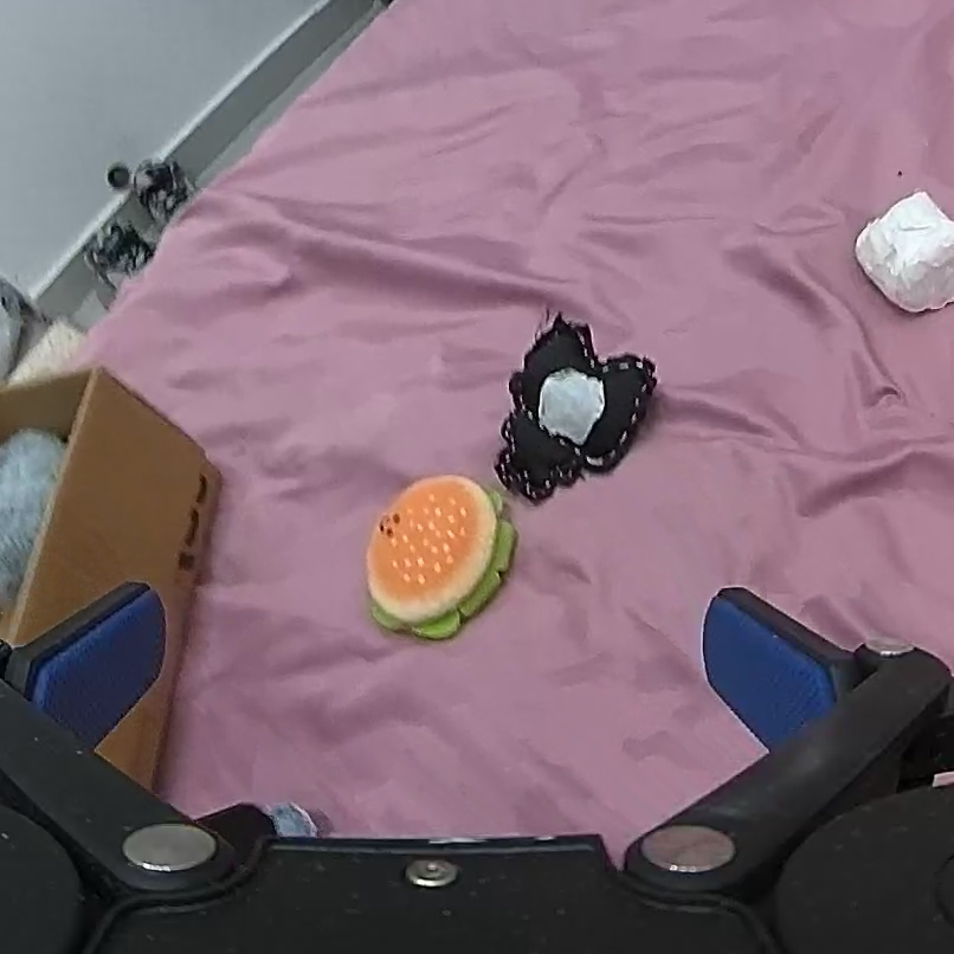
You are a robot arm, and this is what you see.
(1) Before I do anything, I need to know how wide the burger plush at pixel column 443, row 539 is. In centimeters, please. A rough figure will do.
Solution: 5 centimeters.
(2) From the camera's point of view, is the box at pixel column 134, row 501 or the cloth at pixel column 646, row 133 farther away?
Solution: The cloth.
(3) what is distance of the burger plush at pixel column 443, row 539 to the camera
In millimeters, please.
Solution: 321 millimeters.
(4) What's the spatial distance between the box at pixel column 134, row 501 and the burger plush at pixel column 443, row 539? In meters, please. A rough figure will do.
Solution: 0.14 meters.
